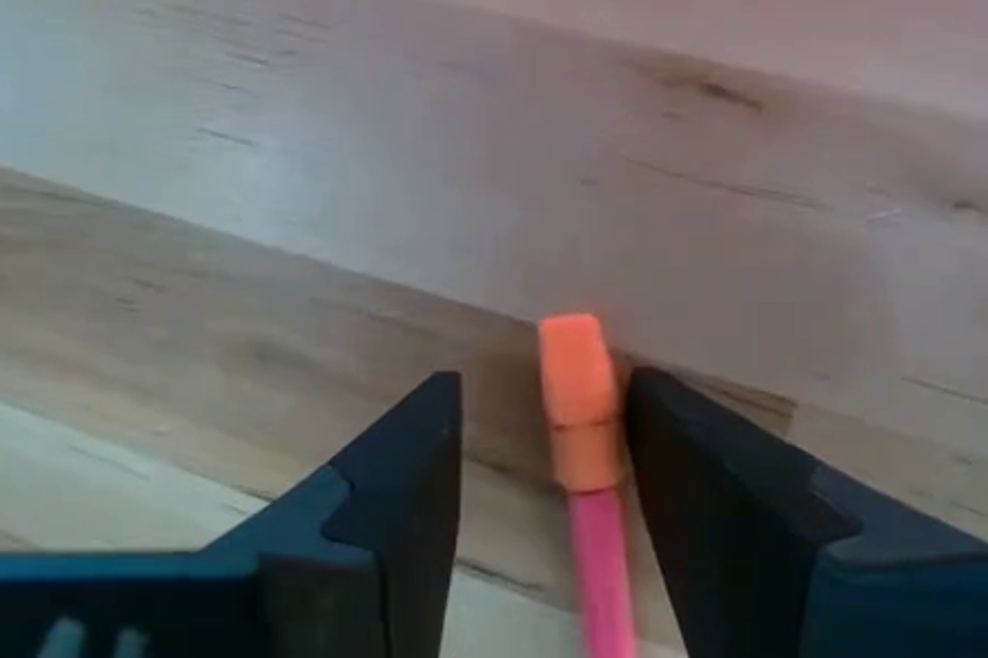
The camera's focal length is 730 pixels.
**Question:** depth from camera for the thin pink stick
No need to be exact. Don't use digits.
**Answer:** Ten centimetres.

